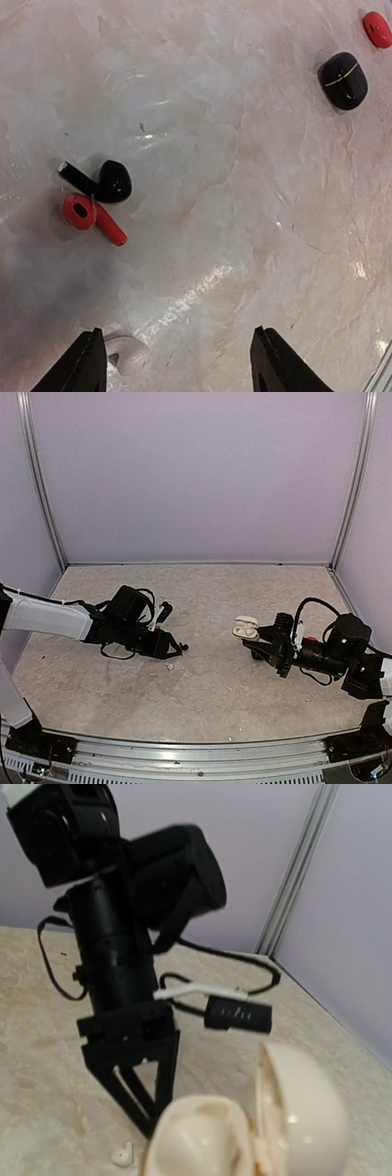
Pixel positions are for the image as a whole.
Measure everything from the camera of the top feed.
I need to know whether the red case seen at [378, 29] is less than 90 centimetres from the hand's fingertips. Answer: yes
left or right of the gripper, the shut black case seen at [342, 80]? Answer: right
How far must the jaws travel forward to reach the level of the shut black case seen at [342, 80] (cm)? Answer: approximately 17.2 centimetres
